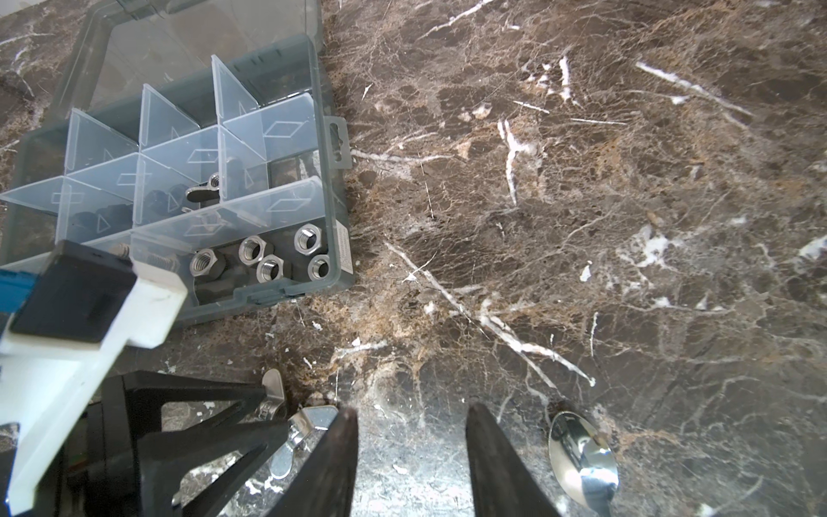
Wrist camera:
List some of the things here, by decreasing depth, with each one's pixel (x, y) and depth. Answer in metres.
silver hex nut: [207, 264], 0.255 m
clear plastic organizer box: [172, 186], 0.250 m
silver hex nut: [252, 250], 0.249 m
silver hex nut: [309, 239], 0.246 m
silver hex nut: [272, 267], 0.242 m
silver hex nut: [318, 267], 0.234 m
shiny metal utensil: [582, 462], 0.167 m

